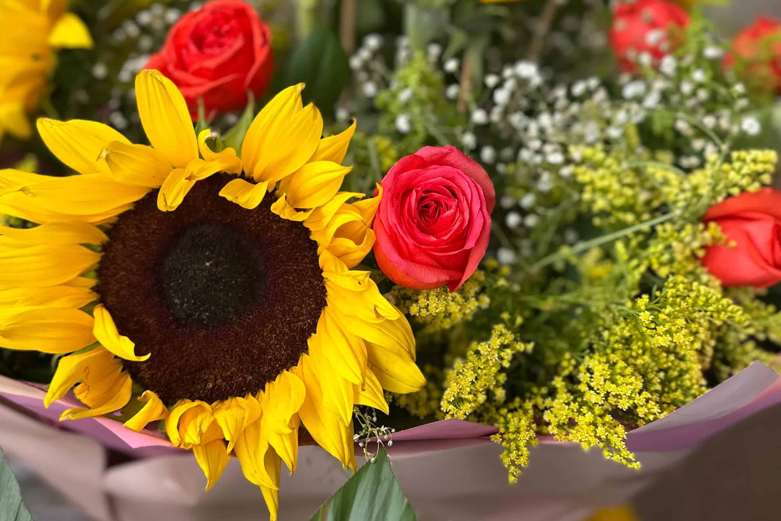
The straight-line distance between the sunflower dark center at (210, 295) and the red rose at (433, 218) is 8.7cm.
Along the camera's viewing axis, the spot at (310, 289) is 42.7cm out.
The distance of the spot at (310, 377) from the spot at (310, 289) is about 3.1cm.
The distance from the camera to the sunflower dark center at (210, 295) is 43.4cm.
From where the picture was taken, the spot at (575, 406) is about 44.0cm away.
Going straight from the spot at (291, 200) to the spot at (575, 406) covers 12.9cm.
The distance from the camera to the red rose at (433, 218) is 40.9cm.
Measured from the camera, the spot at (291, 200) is 42.5cm away.
